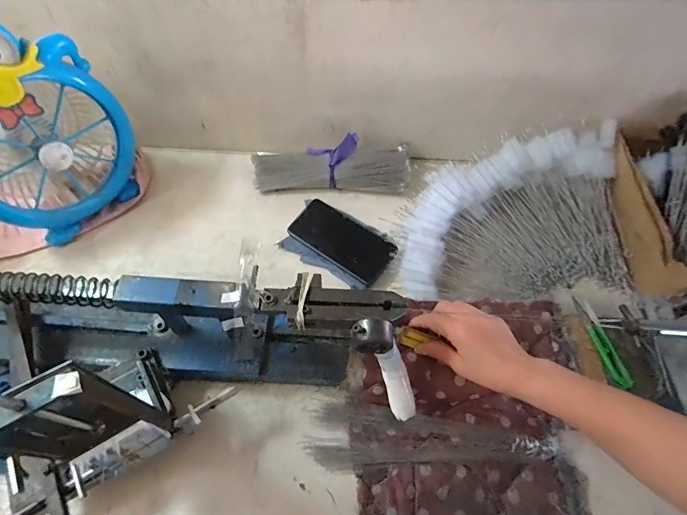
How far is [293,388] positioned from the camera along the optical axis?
19.68 inches

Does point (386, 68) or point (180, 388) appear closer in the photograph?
point (180, 388)

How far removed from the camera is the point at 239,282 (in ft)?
1.280

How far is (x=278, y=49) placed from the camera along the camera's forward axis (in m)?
0.562

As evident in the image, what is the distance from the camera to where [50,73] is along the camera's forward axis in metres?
0.493

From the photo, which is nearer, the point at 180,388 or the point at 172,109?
the point at 180,388

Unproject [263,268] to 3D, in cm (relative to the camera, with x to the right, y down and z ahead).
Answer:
(-12.3, 1.7, 58.6)

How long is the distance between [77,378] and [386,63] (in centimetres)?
54.0

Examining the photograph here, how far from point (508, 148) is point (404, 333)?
34.1 centimetres

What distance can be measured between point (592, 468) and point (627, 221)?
34.8cm

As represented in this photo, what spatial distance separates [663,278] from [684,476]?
0.274m

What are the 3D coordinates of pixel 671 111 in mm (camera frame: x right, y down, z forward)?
(480, -214, 597)

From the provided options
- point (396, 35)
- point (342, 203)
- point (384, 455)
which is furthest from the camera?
point (342, 203)

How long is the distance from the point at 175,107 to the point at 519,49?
1.734 ft

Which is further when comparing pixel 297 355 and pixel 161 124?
pixel 161 124

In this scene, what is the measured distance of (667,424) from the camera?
0.354 metres

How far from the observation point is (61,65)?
0.499m

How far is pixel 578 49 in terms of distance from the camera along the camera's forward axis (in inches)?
21.05

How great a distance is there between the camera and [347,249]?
593 mm

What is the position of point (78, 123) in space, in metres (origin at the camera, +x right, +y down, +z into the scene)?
(-0.436, -0.219, 0.621)

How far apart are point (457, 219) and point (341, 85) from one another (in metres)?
0.269

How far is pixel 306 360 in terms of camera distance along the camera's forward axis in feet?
1.579

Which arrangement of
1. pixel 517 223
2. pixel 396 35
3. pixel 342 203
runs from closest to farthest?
pixel 396 35 < pixel 517 223 < pixel 342 203
